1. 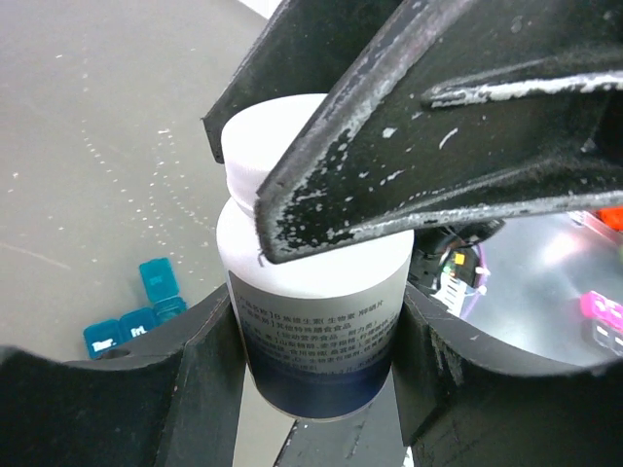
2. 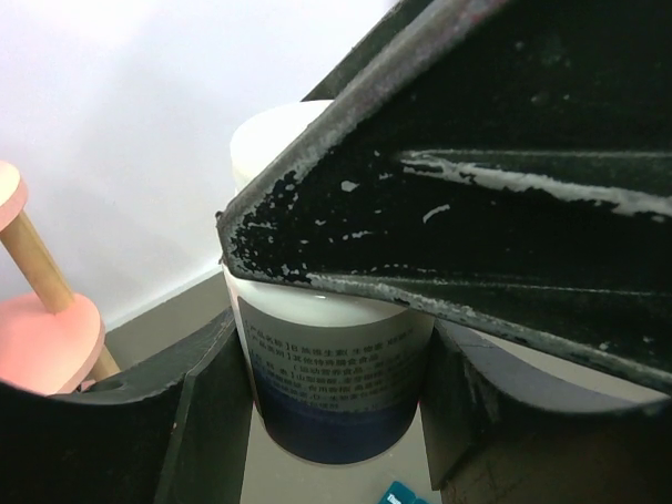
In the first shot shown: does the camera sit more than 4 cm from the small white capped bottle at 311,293 Yep
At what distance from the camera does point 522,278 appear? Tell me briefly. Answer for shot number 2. About 6.2 cm from the camera.
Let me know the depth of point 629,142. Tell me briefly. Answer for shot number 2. Around 4.8 cm.
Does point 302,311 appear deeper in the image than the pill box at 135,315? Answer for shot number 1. Nope
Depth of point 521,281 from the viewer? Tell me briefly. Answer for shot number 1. Point 521,281 sits about 55.9 cm away.
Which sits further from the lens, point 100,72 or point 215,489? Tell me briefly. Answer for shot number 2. Point 100,72.
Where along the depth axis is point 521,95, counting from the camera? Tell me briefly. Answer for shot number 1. Approximately 6.2 cm.
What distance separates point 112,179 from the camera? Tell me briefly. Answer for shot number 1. Roughly 42.3 cm.
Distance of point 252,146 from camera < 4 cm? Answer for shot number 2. Nope
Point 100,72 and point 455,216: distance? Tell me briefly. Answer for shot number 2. They're about 65.7 cm apart.
